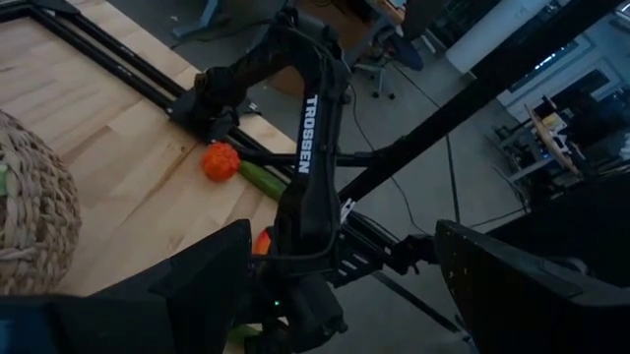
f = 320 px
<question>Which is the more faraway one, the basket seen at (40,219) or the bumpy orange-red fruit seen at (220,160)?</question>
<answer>bumpy orange-red fruit</answer>
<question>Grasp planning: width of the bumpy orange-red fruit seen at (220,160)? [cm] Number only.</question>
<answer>7.5</answer>
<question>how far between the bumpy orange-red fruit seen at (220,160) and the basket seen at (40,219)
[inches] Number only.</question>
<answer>14.3</answer>
